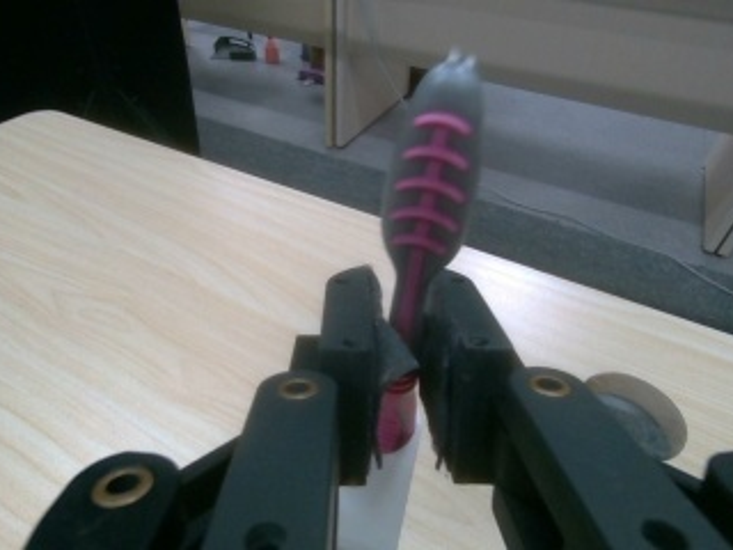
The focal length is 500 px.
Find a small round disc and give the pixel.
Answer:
(642, 418)

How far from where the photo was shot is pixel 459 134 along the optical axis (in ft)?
0.236

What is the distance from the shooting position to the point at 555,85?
128.1cm

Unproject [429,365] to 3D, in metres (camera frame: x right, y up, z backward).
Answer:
(0.011, -0.016, -0.087)

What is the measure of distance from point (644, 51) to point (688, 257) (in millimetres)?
544

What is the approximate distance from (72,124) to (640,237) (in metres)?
1.400

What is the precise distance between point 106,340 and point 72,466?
7.1cm

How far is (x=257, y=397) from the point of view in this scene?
0.221 feet

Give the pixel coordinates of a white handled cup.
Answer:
(381, 509)

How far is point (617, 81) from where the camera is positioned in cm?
121.0

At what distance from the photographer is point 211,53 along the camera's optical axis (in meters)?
2.293

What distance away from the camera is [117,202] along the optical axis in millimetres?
353

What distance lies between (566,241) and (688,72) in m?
0.472

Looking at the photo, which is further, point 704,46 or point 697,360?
point 704,46

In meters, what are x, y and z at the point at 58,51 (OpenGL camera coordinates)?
(-0.759, 0.551, -1.192)

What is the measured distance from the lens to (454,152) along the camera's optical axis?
73mm

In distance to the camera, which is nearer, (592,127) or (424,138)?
(424,138)

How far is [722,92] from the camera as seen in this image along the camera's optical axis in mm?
1130

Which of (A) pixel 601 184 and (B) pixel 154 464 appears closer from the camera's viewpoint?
(B) pixel 154 464
